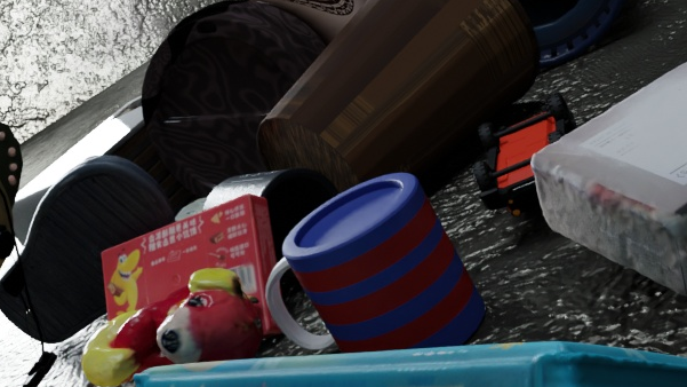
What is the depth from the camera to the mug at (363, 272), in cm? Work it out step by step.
Edge pixels: (266, 299), (483, 299)
True size across the view ≈ 11.2 cm
Size in the image = 483 - 266 = 217 px
Focal length ≈ 1050 px
Distance from the camera = focal length · true size / size in the image = 1050 · 11.2 / 217 = 54.2 cm
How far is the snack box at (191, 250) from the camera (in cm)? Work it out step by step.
Edge pixels: (101, 257), (277, 258)
True size across the view ≈ 11.4 cm
Size in the image = √((277 - 101)² + (258 - 257)²) = 176 px
Distance from the camera = focal length · true size / size in the image = 1050 · 11.4 / 176 = 68.0 cm
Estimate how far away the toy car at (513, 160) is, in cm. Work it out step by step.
Edge pixels: (555, 92), (504, 209)
True size across the view ≈ 7.1 cm
Size in the image = √((555 - 504)² + (209 - 92)²) = 128 px
Distance from the camera = focal length · true size / size in the image = 1050 · 7.1 / 128 = 58.2 cm
